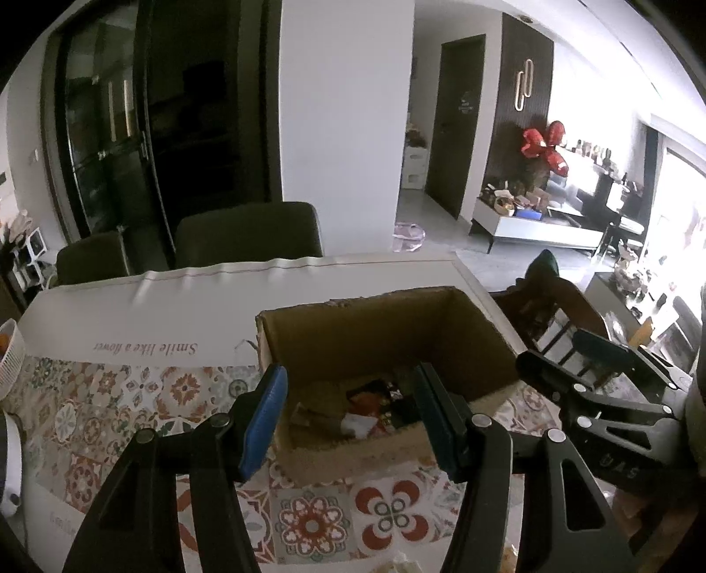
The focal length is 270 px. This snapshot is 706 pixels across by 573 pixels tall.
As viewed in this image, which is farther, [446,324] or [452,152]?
[452,152]

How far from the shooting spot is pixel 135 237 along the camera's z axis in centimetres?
125.3

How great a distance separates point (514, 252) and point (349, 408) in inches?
99.07

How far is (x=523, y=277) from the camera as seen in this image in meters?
1.897

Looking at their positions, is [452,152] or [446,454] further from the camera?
[452,152]

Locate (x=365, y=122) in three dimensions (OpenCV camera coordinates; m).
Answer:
(0.072, -0.810, 1.048)

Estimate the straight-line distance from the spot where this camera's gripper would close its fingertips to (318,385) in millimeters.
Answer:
237

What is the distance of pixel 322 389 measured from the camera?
34.8 cm

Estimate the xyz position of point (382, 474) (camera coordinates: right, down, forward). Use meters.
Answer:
(0.039, 0.206, 0.270)

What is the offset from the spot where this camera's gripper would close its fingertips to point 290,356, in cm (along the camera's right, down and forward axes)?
(-6.8, 3.0, 17.1)

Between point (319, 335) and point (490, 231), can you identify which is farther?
point (490, 231)

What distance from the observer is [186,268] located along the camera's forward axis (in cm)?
56.6

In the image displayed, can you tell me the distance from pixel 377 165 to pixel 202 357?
116.5 cm

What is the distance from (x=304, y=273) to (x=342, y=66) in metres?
0.995

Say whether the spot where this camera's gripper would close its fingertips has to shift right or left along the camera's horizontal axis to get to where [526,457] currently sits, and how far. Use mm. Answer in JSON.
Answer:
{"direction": "right", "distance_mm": 56}

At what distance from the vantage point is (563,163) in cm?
159.0

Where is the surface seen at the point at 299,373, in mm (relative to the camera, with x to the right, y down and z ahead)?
(-63, 93, 327)

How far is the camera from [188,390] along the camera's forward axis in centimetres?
33.7

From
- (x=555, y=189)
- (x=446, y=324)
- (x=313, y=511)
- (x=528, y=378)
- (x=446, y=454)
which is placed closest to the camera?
(x=446, y=454)

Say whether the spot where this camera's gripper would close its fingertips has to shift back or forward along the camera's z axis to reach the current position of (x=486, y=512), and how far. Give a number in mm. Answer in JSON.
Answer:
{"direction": "back", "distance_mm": 88}

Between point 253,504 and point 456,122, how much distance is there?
127.68 inches

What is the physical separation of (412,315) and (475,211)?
7.646 ft

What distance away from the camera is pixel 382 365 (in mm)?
362

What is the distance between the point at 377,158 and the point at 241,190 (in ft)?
2.435

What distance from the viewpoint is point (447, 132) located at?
2.504 meters

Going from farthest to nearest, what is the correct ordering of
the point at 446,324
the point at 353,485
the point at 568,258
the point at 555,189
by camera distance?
1. the point at 568,258
2. the point at 555,189
3. the point at 446,324
4. the point at 353,485

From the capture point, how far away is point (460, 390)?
31.6 centimetres
